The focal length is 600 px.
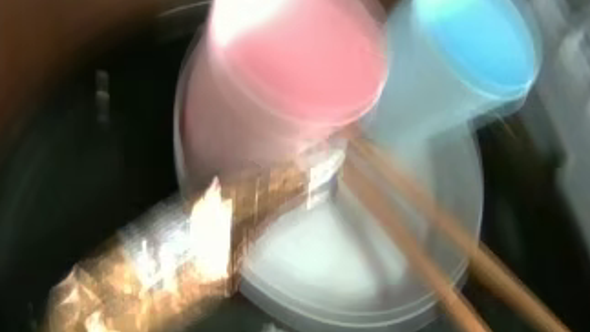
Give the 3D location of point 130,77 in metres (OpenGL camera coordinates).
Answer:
(-0.083, 0.044, -0.304)

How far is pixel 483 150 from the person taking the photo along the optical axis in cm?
39.6

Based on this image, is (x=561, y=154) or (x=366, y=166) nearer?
(x=366, y=166)

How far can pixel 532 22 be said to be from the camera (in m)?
0.39

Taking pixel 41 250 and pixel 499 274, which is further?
pixel 499 274

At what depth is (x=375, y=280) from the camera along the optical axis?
1.044 ft

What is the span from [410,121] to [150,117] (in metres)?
0.14

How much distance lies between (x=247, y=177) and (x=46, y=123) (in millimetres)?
95

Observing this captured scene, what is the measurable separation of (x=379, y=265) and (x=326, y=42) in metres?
0.13

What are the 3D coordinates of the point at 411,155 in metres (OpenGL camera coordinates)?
(0.070, 0.006, -0.359)

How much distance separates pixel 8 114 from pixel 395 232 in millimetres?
206

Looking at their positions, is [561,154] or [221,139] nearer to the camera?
[221,139]

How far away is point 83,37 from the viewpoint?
12.01 inches

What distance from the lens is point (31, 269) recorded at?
0.818ft

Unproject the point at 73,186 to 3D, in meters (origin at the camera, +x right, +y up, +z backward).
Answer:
(-0.101, -0.010, -0.271)

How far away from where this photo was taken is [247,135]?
239mm

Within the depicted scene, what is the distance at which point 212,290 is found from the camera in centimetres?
25.9

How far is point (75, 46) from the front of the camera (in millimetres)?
301

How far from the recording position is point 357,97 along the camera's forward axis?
0.24 metres

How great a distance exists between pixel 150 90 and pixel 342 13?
0.356ft

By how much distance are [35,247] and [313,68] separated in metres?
0.14

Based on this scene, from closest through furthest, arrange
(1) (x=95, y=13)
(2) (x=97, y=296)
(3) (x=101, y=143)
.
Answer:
(2) (x=97, y=296) < (3) (x=101, y=143) < (1) (x=95, y=13)

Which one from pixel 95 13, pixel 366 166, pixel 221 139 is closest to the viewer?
pixel 221 139
